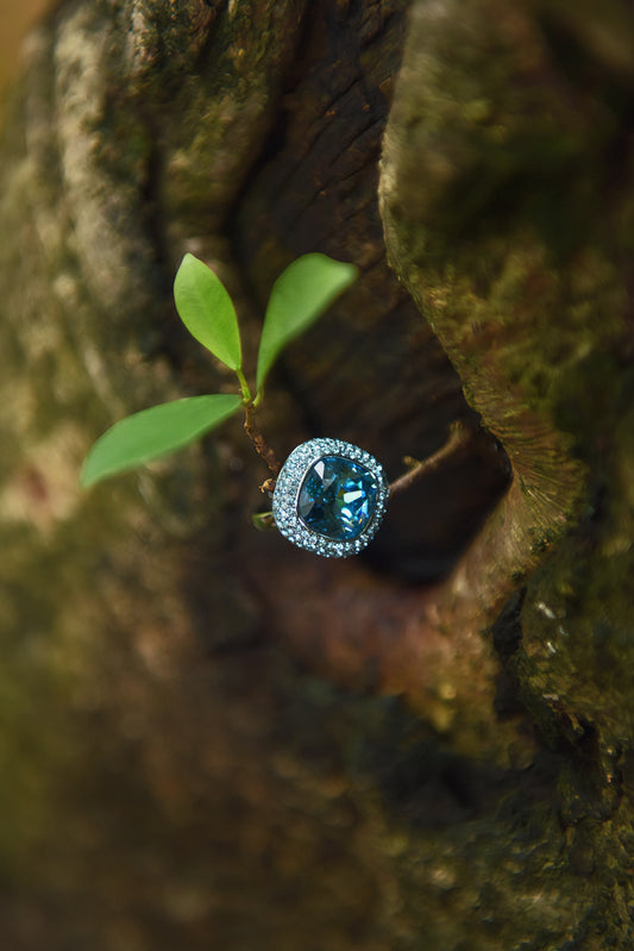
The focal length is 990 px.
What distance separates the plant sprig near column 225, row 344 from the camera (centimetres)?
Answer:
It's 12.7 cm away.
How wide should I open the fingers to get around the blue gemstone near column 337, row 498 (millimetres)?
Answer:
Approximately 10 mm.
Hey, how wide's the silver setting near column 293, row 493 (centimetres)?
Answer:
My estimate is 1.5 cm.
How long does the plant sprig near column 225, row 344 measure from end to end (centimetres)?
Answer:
I make the plant sprig near column 225, row 344 about 3.9 cm.
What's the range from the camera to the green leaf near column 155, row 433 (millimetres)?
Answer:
About 119 mm from the camera.
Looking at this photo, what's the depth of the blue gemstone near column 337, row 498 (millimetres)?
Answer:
The blue gemstone near column 337, row 498 sits about 132 mm away.
